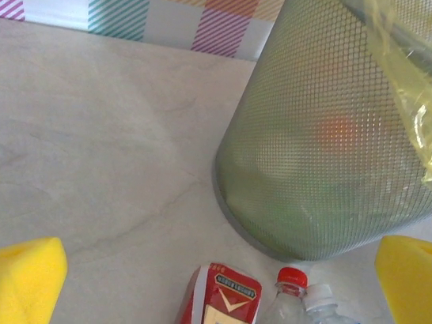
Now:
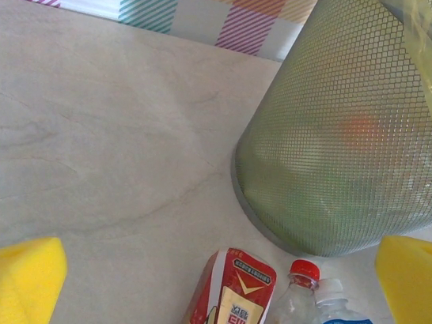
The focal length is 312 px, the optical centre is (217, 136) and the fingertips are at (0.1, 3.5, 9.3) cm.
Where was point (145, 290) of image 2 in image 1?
[127, 313]
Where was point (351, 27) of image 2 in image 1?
[316, 29]
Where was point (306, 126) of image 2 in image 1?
[282, 133]
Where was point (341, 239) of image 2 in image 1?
[326, 243]
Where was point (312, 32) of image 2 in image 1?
[281, 35]
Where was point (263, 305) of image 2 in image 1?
[248, 321]
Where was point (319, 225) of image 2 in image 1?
[303, 231]
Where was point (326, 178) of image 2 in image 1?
[305, 185]
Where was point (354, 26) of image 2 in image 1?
[319, 28]
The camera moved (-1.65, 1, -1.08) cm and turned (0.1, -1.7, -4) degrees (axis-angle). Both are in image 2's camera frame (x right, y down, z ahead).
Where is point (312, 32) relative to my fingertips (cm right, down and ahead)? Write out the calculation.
Same point in image 1: (281, 35)
Lens distortion: small, but the parallax is too slight for a reliable depth
Depth ≈ 26.0 cm
Right of the camera = (x − centre x) × depth / focal length = (312 − 217) × 26.0 / 312 = 7.9 cm
Down from the camera = (y − centre y) × depth / focal length = (32 − 136) × 26.0 / 312 = -8.7 cm
Offset = (right, down, depth) − fingertips = (7.9, -8.7, 26.0) − (0.1, 3.5, 9.3) = (7.8, -12.2, 16.7) cm
Would closing now pinch that exact spot? no
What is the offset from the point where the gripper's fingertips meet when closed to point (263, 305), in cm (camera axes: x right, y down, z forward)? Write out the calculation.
Same point in image 1: (248, 321)
Lens distortion: small
Corrected for the turn = (248, 321) rotated by (-0.1, 1.7, 4) degrees = (244, 324)
Shift in x = 244 − 263 = -19 px
Pixels from centre = 244 − 217 = 27 px
Depth = (focal length × move right − pixels from centre × move ahead) / shift = (312 × (-1.65) − 27 × (-1.08)) / (-19) = (-514.8 − (-29.16)) / (-19) = -485.64 / (-19) = 25.6 cm
Right of the camera ≈ 3.8 cm
Down from the camera ≈ 14.1 cm
Offset = (right, down, depth) − fingertips = (3.8, 14.1, 25.6) − (0.1, 3.5, 9.3) = (3.7, 10.6, 16.3) cm
Would closing now pinch that exact spot? no
